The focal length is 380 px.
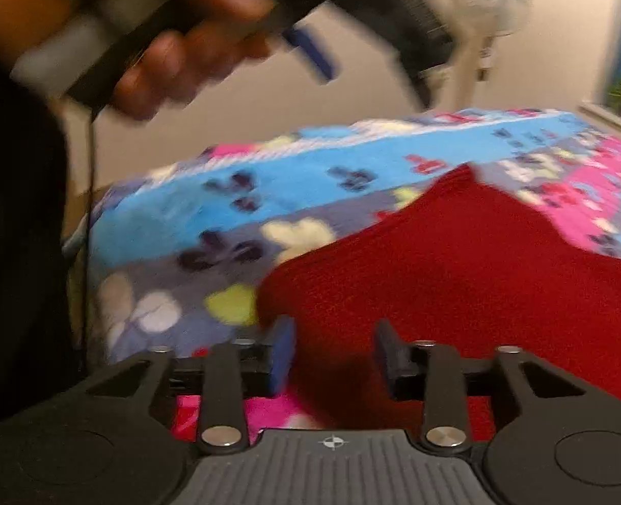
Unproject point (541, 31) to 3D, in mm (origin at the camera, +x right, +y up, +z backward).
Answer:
(1268, 1223, -1575)

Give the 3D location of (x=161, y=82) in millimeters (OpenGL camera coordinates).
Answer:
(-64, 71, -142)

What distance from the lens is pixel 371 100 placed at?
68.67 inches

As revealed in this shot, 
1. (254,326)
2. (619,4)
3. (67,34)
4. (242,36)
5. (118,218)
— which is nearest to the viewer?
(67,34)

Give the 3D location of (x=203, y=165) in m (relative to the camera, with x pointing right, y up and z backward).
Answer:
(-0.121, 0.096, -0.407)

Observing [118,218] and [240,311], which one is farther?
[118,218]

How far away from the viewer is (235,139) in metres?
1.417

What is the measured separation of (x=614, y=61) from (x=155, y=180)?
2743 mm

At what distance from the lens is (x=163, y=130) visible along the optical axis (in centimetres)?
122.1

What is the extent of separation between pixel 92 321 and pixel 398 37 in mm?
261

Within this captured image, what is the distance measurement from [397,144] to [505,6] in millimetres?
1687

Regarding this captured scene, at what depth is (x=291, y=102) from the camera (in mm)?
1474

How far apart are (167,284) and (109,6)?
0.632ft

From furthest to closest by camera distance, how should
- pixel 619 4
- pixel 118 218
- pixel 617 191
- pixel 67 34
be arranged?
1. pixel 619 4
2. pixel 617 191
3. pixel 118 218
4. pixel 67 34

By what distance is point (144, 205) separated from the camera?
0.338 m

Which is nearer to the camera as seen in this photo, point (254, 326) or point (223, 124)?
point (254, 326)

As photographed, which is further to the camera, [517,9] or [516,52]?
[516,52]

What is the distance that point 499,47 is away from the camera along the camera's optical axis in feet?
5.788

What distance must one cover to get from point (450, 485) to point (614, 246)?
539 millimetres

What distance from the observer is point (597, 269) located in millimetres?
289

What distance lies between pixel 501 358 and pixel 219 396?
2.58 inches

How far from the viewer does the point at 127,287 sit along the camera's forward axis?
25.6 cm

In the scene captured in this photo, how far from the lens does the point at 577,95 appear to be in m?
1.608
